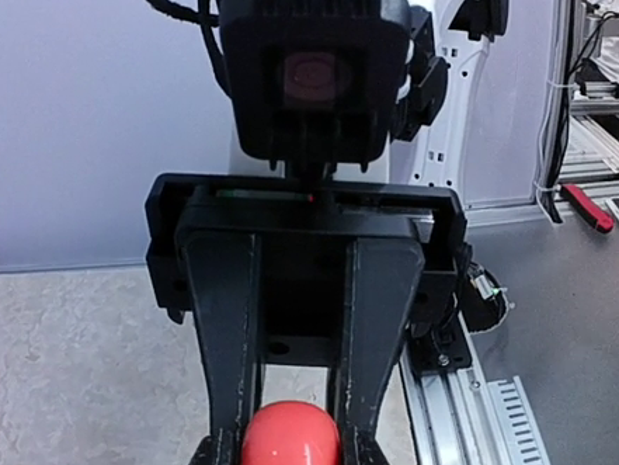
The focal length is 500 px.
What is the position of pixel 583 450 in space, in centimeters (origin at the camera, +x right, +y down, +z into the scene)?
(28.0, 22.2, 42.0)

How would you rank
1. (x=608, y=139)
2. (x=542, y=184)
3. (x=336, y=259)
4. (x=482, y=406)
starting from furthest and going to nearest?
(x=608, y=139) → (x=542, y=184) → (x=482, y=406) → (x=336, y=259)

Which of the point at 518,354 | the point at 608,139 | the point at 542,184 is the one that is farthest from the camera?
the point at 608,139

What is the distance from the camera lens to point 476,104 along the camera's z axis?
2.207 feet

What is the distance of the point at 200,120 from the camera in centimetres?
66.5

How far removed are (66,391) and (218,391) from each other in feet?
1.714

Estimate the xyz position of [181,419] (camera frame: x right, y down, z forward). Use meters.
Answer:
(-0.136, 0.204, 0.501)

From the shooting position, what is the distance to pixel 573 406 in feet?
1.522

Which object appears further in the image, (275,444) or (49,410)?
(49,410)

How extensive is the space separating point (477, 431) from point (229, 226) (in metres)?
0.425

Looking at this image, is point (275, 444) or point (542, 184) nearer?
point (275, 444)

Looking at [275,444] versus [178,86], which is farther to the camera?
[178,86]

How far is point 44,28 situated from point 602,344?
0.828 metres

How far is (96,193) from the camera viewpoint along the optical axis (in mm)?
723

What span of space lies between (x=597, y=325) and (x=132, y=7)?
2.348 feet

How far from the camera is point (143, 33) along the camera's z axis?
587 millimetres

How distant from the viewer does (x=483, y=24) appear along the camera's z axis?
0.420 meters

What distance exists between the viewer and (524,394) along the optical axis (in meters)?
0.488

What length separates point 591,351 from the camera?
0.516 metres

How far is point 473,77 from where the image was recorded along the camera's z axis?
1.470 ft

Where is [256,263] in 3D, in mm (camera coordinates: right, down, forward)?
(-14, 8, 134)

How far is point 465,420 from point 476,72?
1.142ft

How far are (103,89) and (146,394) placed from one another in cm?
40.9
